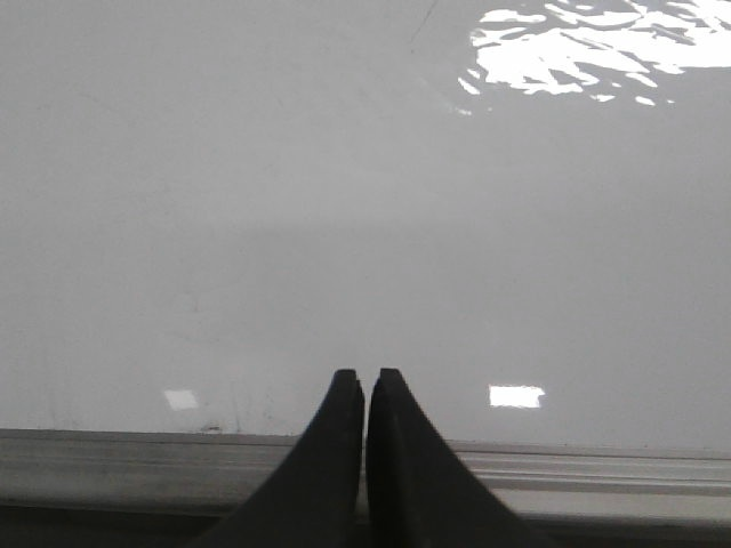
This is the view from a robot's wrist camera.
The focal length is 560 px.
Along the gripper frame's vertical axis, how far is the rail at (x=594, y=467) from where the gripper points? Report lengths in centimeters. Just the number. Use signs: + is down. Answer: 3.7
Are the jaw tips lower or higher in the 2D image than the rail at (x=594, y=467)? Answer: higher
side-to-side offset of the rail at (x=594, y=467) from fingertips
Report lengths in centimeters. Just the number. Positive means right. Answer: 6.2
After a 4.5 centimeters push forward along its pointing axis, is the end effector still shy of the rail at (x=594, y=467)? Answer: no
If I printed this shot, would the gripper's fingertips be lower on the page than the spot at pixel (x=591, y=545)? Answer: no
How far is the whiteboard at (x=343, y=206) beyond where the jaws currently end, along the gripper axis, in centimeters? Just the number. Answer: 7.0
